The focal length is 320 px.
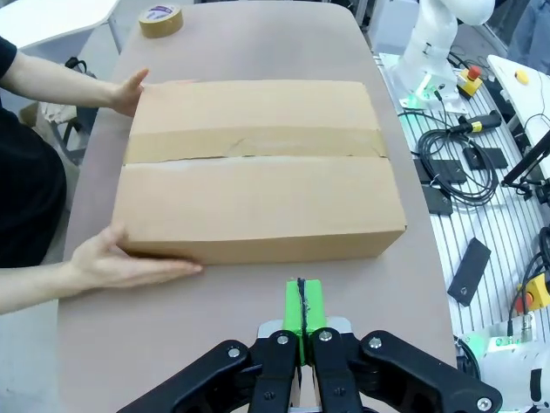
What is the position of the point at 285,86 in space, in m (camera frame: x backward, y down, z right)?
(-0.448, -0.178, 0.016)

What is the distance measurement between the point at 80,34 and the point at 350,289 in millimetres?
2991

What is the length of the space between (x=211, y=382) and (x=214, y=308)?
33.9cm

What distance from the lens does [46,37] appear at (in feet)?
2.388

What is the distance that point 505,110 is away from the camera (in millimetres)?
1175

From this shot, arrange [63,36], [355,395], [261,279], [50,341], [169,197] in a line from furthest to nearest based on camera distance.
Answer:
[50,341] > [63,36] > [261,279] > [169,197] > [355,395]

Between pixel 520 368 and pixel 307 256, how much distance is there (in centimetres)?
44.1

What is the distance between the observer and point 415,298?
0.425 metres

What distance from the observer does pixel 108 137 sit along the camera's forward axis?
524 millimetres

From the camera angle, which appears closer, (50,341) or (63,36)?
(63,36)

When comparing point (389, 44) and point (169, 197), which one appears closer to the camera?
point (169, 197)

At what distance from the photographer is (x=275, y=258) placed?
0.416 m

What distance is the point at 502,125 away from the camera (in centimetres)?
80.5

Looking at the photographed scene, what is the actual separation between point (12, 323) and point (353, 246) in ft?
5.487

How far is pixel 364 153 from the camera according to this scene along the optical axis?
0.401 meters

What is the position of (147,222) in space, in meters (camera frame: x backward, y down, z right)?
(-0.347, 0.018, -0.148)

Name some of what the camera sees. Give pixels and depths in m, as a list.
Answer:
- box (258,167): 0.384 m
- tape roll (159,19): 0.627 m

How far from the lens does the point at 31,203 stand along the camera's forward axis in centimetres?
44.2
